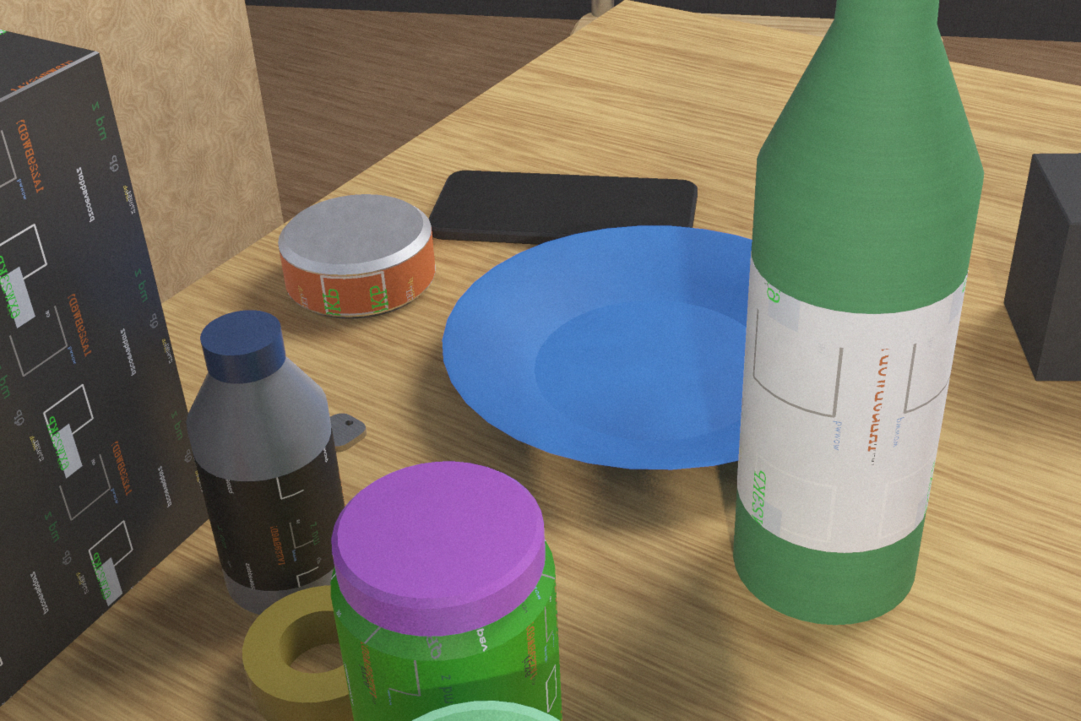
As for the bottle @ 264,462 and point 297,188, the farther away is point 297,188.
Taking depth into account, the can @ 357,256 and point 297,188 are 163.0cm apart.
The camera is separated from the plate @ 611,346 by 69.0cm.
